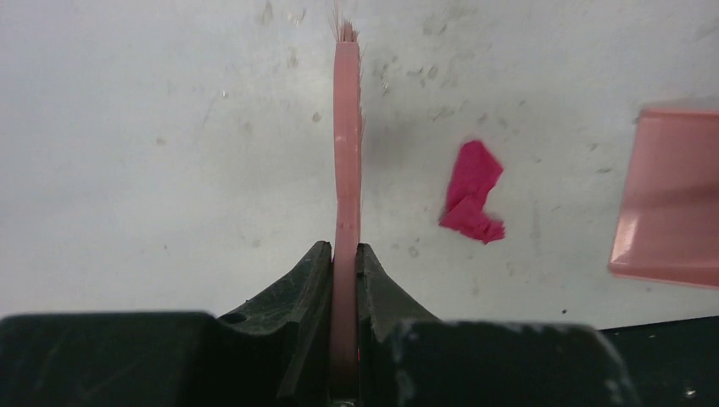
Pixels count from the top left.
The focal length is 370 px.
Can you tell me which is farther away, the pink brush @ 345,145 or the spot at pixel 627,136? the spot at pixel 627,136
